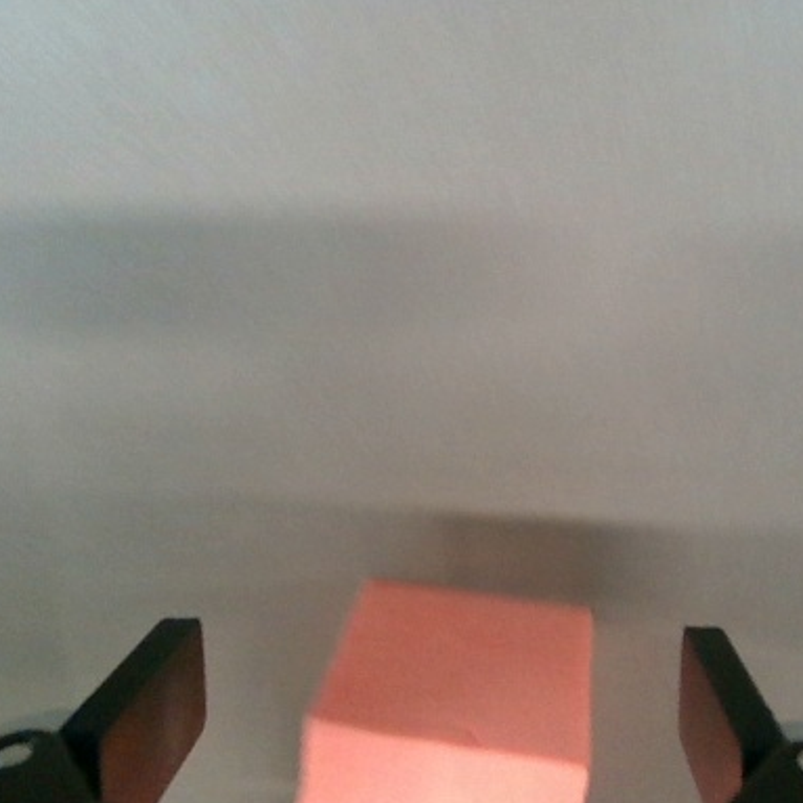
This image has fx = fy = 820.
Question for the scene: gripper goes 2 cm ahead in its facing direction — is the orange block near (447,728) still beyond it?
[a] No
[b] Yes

a

